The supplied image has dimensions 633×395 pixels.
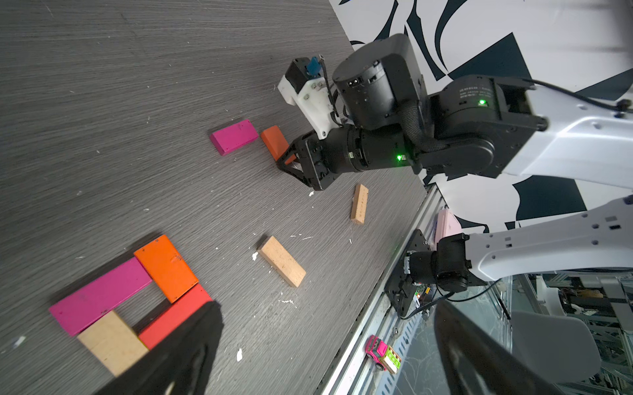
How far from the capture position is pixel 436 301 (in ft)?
1.497

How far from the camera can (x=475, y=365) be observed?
7.0cm

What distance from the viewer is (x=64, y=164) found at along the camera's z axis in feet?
0.691

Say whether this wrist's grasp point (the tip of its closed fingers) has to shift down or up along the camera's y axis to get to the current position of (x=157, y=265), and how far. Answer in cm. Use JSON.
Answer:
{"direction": "down", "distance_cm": 2.1}

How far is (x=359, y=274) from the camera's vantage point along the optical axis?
1.348 feet

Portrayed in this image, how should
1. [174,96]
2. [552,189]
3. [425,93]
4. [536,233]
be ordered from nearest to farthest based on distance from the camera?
1. [425,93]
2. [174,96]
3. [536,233]
4. [552,189]

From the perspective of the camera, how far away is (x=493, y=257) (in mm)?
354

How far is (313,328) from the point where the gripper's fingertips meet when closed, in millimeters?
271

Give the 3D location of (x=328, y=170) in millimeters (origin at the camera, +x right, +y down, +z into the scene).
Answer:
(7, -24, 288)

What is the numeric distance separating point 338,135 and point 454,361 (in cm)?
22.0

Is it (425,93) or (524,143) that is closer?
(524,143)

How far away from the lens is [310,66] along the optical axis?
0.260 m

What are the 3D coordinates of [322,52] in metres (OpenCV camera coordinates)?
(0.000, -0.302, 0.521)

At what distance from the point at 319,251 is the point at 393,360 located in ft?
0.657

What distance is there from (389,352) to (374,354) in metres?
0.025

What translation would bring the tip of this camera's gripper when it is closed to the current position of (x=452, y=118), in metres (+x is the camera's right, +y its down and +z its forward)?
(0.109, -0.106, 0.090)

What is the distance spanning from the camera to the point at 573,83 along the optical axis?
454mm

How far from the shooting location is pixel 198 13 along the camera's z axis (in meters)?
0.342

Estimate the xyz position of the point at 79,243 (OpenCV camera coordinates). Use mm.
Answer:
(-224, 47, 203)

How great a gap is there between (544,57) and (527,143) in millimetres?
468

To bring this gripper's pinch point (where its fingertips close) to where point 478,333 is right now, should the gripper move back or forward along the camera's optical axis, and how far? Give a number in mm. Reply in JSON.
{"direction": "back", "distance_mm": 21}

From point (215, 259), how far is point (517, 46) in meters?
0.694

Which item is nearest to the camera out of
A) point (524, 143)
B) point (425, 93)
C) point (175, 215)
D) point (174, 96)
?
point (524, 143)

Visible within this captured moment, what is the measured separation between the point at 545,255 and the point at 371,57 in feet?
1.146

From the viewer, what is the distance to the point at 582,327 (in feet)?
2.563

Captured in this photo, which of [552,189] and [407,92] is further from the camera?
[552,189]

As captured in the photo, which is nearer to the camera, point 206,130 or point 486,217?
point 206,130
